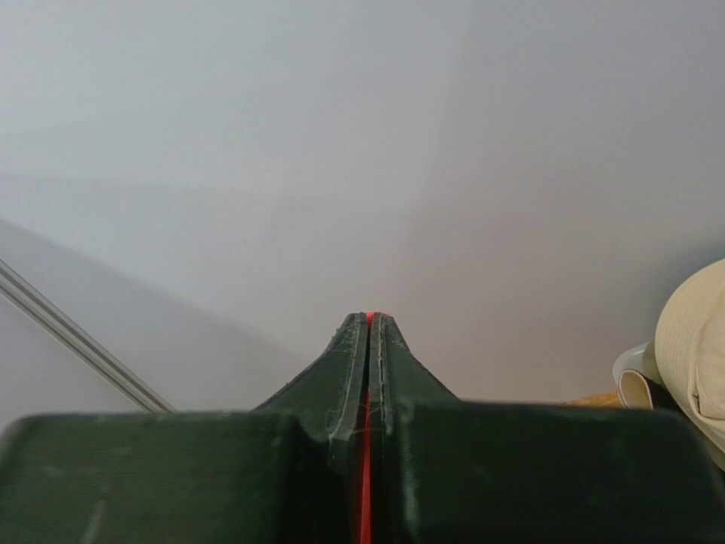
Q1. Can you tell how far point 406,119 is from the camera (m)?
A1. about 0.576 metres

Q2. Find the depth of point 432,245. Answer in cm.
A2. about 67.1 centimetres

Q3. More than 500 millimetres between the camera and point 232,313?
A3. yes

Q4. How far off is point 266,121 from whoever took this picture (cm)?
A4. about 60.9 centimetres

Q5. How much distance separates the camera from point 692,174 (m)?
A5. about 0.548 metres

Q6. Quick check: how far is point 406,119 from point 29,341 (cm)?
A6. about 79.0 centimetres

